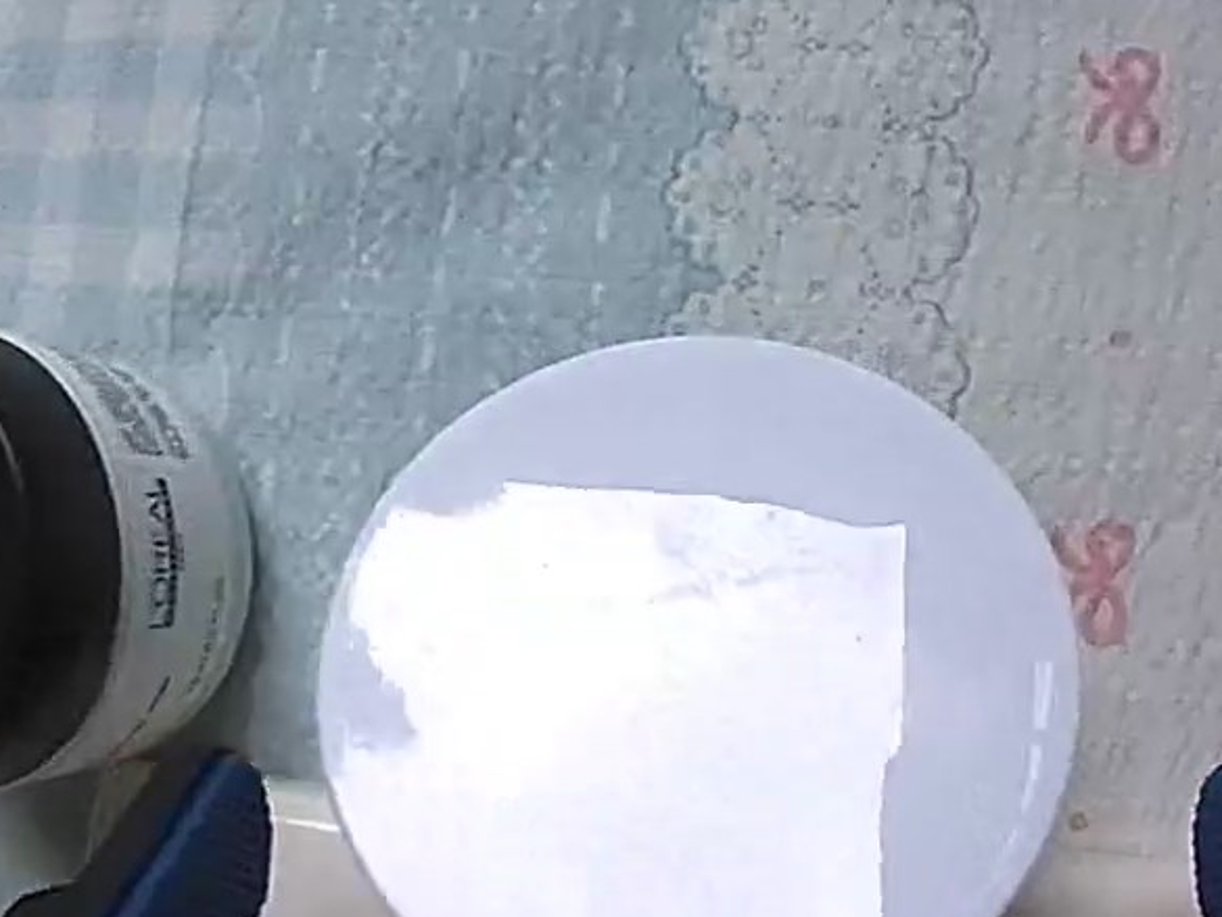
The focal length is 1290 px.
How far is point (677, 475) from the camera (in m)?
0.115
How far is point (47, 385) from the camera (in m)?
0.126
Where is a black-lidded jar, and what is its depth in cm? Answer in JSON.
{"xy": [7, 560], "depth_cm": 11.6}
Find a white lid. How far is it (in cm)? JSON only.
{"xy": [702, 654], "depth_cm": 10.6}
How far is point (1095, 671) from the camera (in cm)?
15.0
